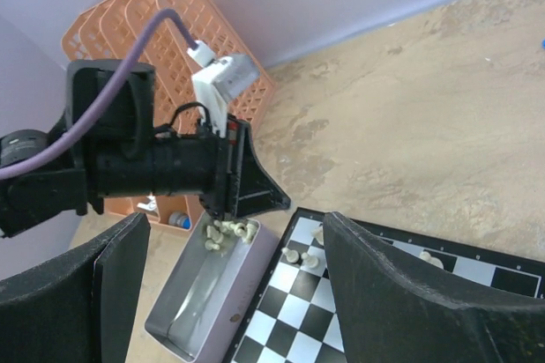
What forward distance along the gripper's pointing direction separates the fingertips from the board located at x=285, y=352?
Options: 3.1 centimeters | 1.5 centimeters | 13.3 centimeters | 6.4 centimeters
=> 3.1 centimeters
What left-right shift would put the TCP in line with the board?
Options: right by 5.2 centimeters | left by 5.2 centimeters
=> right by 5.2 centimeters
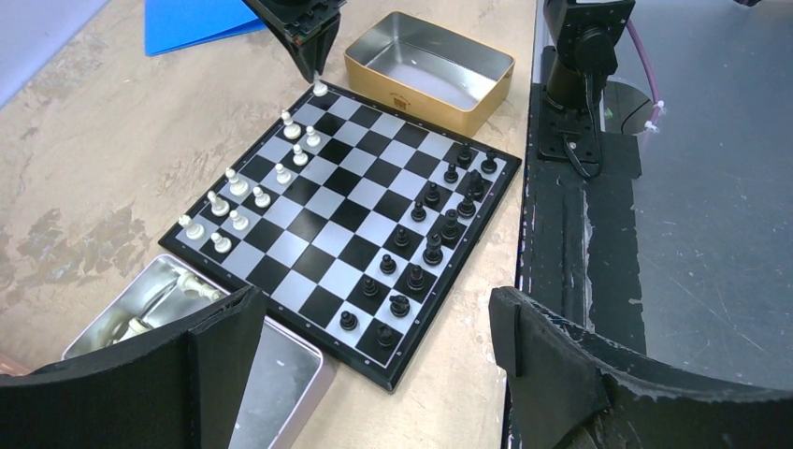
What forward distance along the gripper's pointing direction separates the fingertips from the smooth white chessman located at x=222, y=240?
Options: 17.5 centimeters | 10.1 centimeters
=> 17.5 centimeters
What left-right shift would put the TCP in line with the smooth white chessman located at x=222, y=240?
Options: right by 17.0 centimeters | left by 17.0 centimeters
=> left by 17.0 centimeters
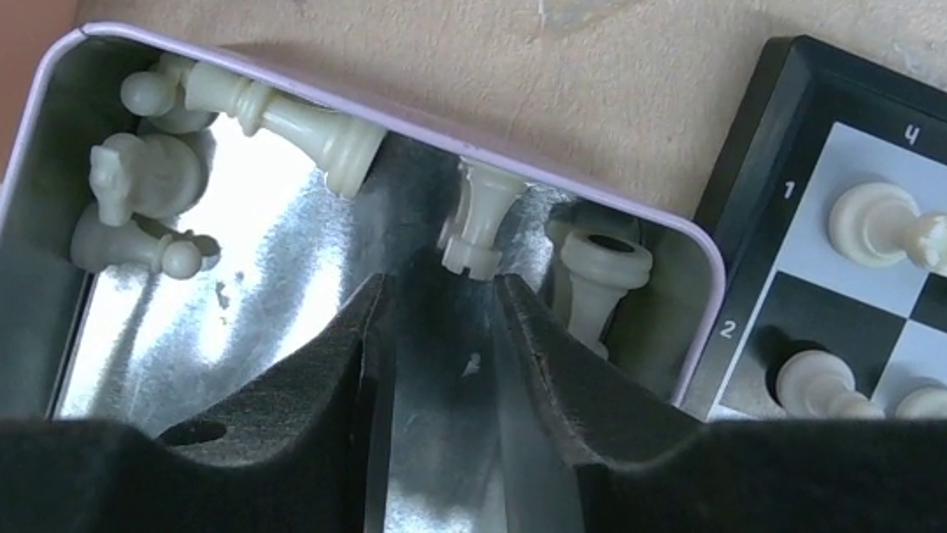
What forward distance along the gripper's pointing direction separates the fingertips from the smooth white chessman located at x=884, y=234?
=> 0.9 centimeters
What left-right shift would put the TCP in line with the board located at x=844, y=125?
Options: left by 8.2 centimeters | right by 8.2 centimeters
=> right by 8.2 centimeters
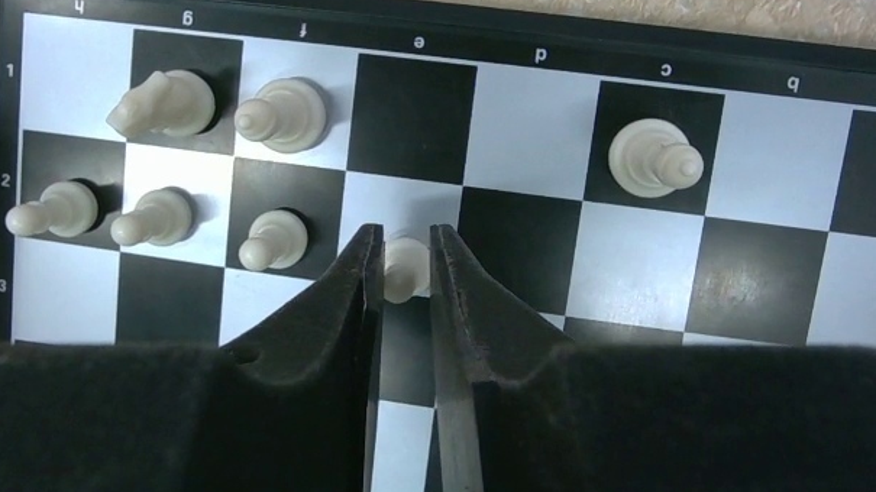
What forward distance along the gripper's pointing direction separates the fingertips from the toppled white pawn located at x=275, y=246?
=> 0.6 centimeters
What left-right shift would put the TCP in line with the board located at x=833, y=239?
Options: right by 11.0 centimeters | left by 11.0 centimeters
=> right by 11.0 centimeters
